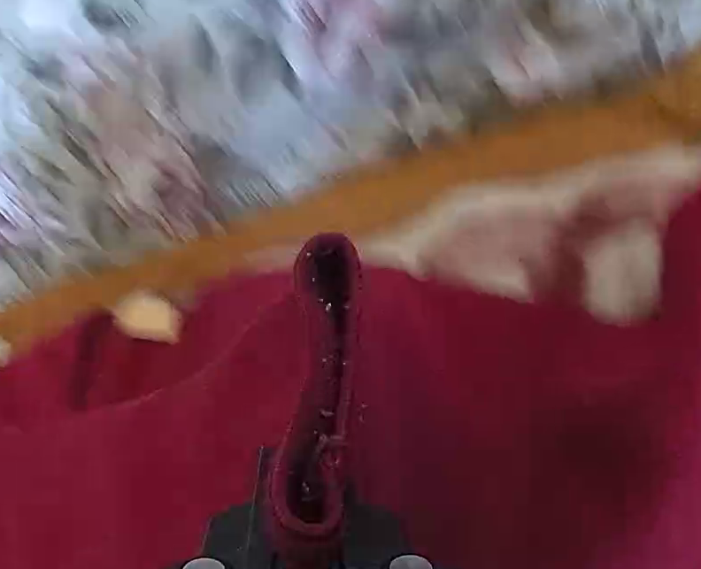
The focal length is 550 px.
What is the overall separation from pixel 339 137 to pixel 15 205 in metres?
0.258

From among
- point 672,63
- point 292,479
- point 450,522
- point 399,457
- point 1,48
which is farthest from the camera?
point 1,48

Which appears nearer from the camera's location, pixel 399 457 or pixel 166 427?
pixel 399 457

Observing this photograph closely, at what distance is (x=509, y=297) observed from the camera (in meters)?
0.198

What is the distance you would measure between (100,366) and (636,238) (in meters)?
0.293

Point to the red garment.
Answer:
(551, 423)

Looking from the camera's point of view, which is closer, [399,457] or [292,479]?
[292,479]

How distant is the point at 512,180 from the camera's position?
0.817 feet

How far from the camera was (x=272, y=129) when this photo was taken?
30.0cm

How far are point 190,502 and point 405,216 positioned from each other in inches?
6.59

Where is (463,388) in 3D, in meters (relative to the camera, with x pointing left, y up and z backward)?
(-0.038, -0.035, -0.179)

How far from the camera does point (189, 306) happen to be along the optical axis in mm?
296

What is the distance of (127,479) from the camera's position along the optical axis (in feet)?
0.698

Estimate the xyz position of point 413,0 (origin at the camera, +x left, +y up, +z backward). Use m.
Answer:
(-0.034, 0.141, -0.245)

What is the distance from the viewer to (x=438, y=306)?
20.7 cm

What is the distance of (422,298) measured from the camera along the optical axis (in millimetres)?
212

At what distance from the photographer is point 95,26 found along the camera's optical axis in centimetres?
28.4

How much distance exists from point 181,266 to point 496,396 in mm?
247
